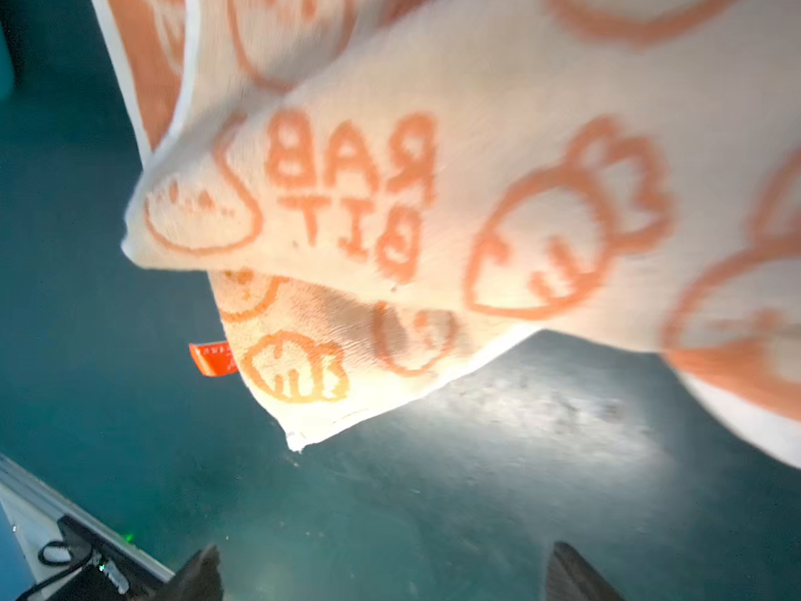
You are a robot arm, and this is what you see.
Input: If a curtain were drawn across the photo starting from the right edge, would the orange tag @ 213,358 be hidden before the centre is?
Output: no
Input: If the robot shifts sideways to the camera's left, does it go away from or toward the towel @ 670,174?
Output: away from
